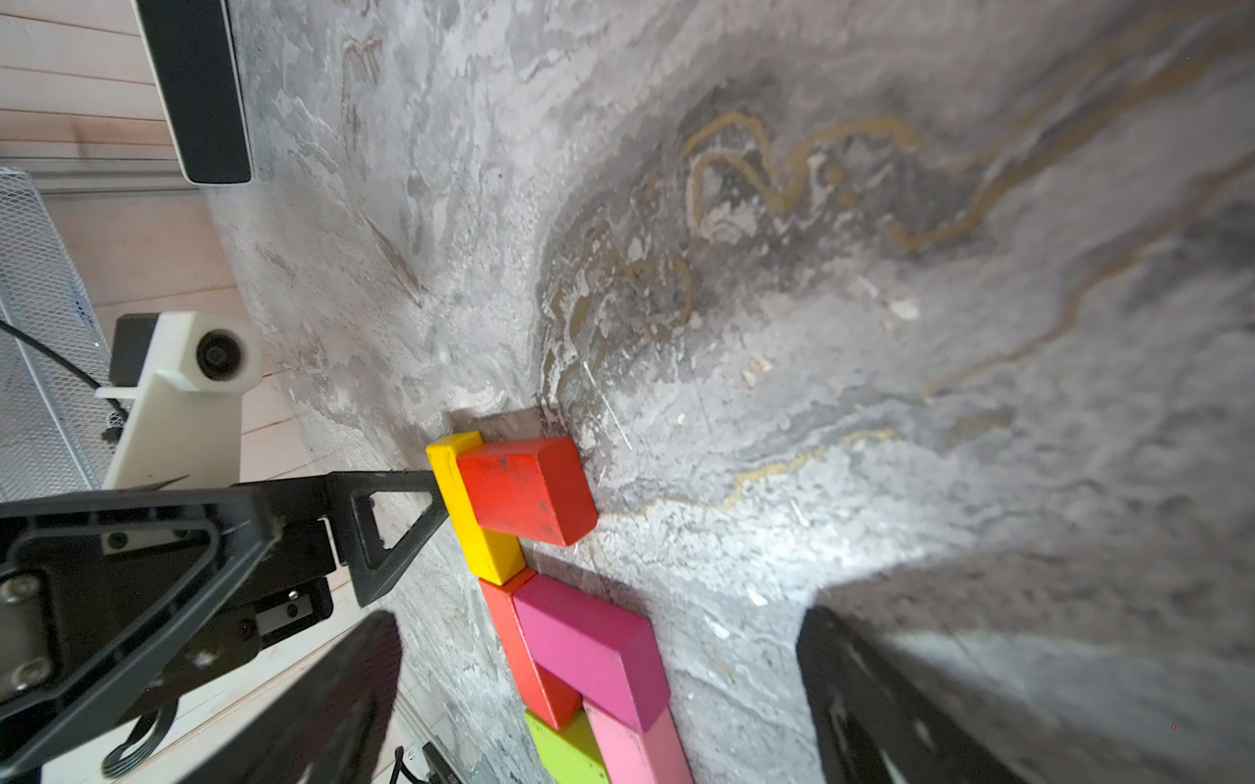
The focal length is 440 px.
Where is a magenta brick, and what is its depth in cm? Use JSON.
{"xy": [595, 643], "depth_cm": 13.9}
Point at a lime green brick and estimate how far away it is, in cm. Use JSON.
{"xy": [568, 749], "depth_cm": 18.5}
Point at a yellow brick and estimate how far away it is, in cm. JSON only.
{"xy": [494, 553], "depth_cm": 18.1}
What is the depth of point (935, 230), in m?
0.06
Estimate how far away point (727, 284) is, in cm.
8.7
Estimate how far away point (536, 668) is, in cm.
18.5
